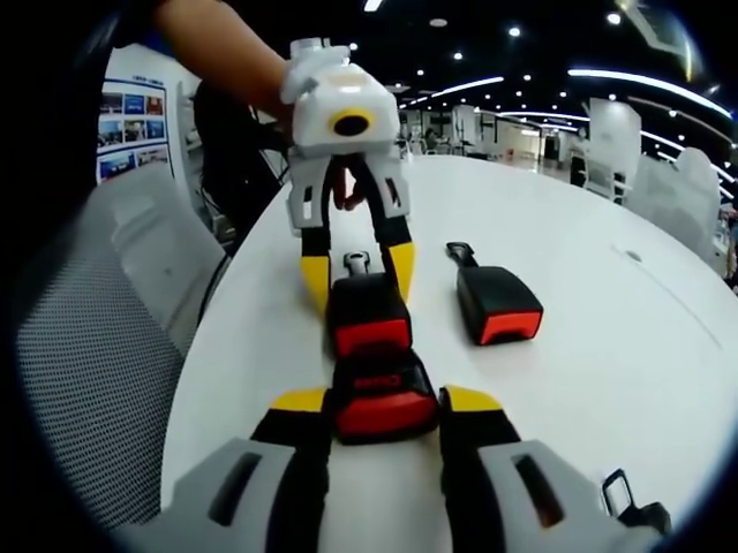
[INFO] point (271, 234) z distance from camera (mm): 363
[INFO] point (427, 380) z distance from camera (mm): 113
[INFO] point (175, 234) z distance from camera (mm): 216
[INFO] point (484, 368) z distance from camera (mm): 138
[INFO] point (307, 303) z distance from camera (mm): 207
